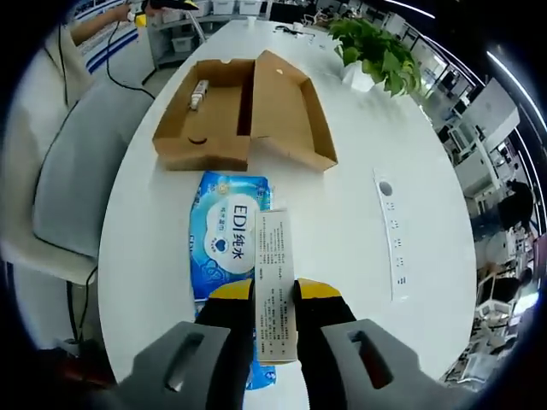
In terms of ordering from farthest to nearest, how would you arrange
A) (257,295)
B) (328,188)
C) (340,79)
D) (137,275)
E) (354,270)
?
(340,79)
(328,188)
(354,270)
(137,275)
(257,295)

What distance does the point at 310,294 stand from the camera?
3.52 inches

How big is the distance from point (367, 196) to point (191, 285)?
36.6 cm

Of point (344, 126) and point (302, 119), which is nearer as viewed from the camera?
point (302, 119)

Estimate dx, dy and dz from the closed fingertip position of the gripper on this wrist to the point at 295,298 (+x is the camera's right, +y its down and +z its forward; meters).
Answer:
(0.002, 0.007, -0.024)

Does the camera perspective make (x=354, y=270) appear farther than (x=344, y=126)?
No

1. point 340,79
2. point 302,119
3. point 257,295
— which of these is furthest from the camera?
point 340,79

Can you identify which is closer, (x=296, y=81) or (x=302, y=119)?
(x=302, y=119)

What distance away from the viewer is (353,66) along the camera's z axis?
0.447 metres

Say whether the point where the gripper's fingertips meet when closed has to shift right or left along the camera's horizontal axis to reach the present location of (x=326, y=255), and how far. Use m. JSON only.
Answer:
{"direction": "right", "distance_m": 0.076}

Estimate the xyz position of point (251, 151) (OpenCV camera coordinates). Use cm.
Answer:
(-4.3, -9.6, 33.5)

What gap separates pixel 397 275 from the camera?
0.281 m

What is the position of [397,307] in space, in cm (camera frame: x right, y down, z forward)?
(25.1, 21.7, 25.3)

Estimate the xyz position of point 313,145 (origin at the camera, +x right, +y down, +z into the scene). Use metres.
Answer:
(0.079, -0.113, 0.346)

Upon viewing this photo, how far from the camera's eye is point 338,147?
38.0cm

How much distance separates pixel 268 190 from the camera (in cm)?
26.1

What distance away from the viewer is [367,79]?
47.1 centimetres

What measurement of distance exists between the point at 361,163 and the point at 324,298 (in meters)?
0.367

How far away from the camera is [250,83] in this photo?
405 millimetres

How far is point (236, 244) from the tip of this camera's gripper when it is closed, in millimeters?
119

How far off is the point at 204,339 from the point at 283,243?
0.091m

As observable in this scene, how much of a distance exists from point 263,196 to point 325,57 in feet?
2.736

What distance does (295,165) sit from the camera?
1.111 ft

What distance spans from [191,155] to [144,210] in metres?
0.131

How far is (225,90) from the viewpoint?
40.0cm

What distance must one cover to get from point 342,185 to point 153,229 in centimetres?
35.6

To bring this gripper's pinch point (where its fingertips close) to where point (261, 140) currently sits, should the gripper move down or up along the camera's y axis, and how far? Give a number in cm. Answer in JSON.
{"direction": "up", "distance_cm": 13.7}
